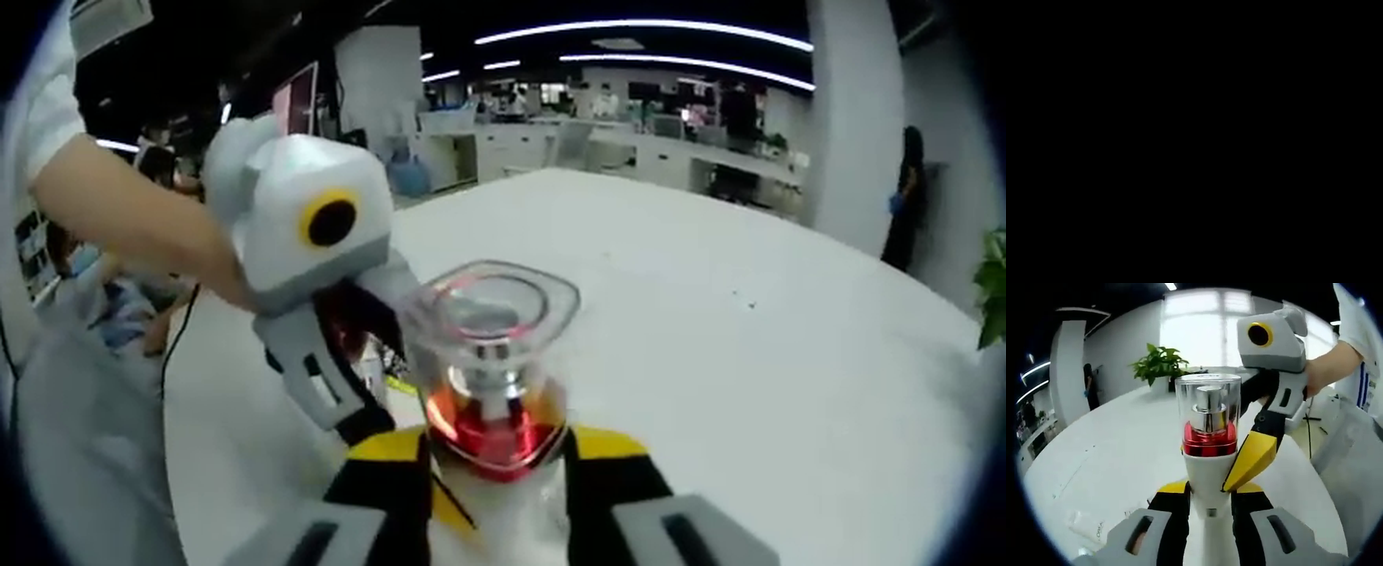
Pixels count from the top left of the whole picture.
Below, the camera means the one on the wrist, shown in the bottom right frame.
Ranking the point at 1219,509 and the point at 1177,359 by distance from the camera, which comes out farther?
the point at 1177,359

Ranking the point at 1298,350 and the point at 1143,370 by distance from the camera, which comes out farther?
the point at 1143,370

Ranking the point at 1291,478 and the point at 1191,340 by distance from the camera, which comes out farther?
the point at 1191,340

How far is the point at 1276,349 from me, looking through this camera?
about 89mm

